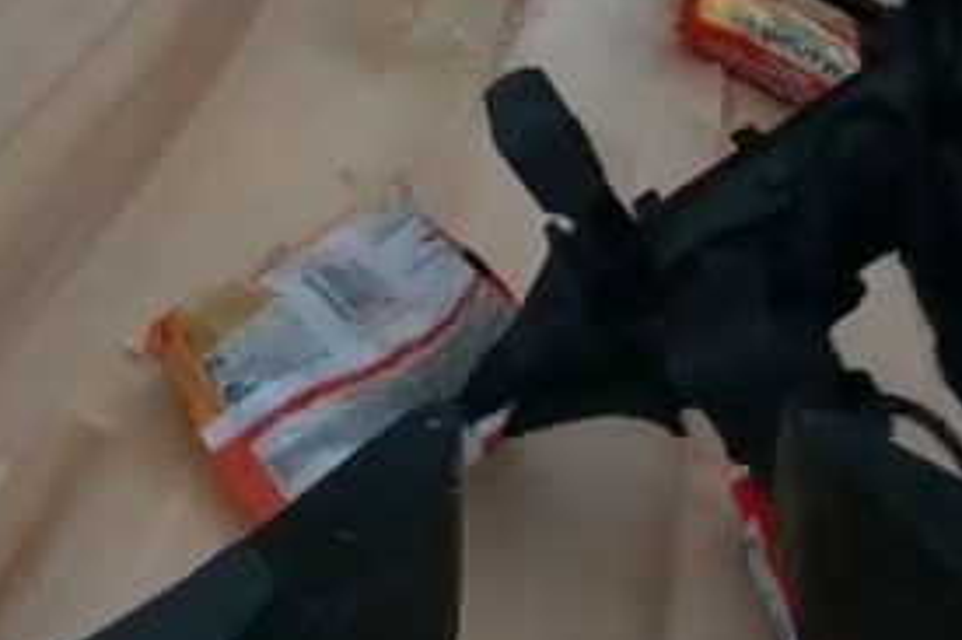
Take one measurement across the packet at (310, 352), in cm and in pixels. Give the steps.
Actual size: about 12.1 cm
Opposite edges: (194, 430), (468, 248)
Size in the image = sqrt((468 - 194)^2 + (430 - 248)^2) = 329 px
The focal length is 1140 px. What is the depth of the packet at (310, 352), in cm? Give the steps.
Distance = focal length * actual size / size in the image = 1140 * 12.1 / 329 = 41.9 cm
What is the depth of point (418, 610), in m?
0.082
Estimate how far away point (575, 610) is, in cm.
40.8
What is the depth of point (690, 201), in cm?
36.3
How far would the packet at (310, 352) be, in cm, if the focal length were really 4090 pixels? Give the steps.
Distance = focal length * actual size / size in the image = 4090 * 12.1 / 329 = 150.4 cm
